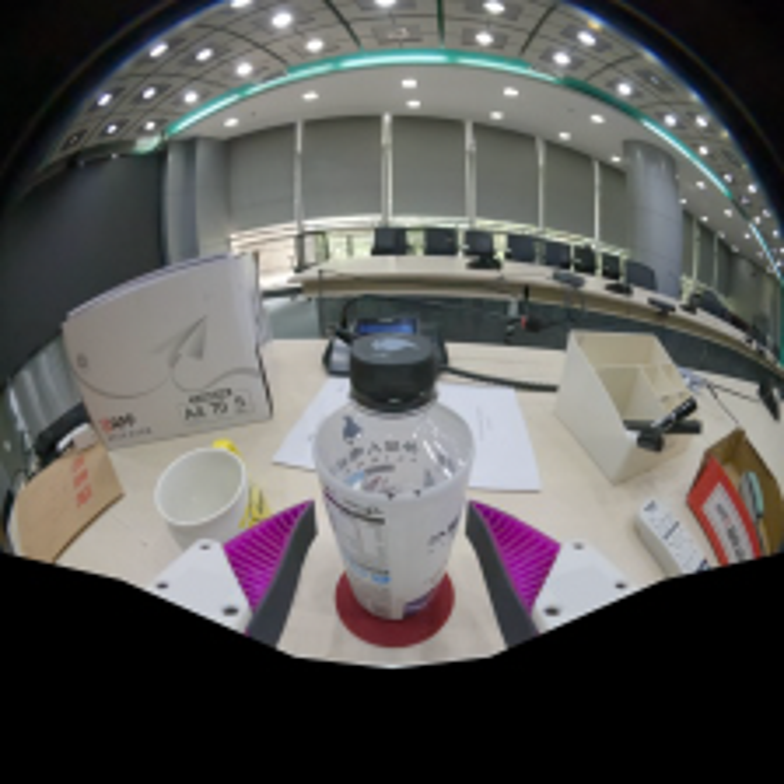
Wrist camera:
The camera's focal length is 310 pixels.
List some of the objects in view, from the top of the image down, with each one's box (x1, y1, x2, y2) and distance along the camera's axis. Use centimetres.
1. black office chair: [371, 228, 410, 256]; 399.2 cm
2. black office chair: [424, 228, 458, 256]; 400.5 cm
3. black office chair: [462, 231, 500, 270]; 420.2 cm
4. black office chair: [504, 234, 536, 262]; 409.4 cm
5. black office chair: [546, 242, 570, 270]; 412.4 cm
6. black office chair: [574, 245, 595, 273]; 427.2 cm
7. small white box: [63, 256, 273, 448]; 29.5 cm
8. black office chair: [602, 256, 623, 280]; 436.3 cm
9. beige desk organizer: [556, 332, 690, 483]; 33.0 cm
10. clear plastic bottle: [315, 336, 472, 620]; 10.3 cm
11. white paper sheet: [273, 378, 542, 490]; 32.2 cm
12. white cup: [154, 448, 248, 550]; 21.6 cm
13. red round coaster: [336, 574, 455, 648]; 16.5 cm

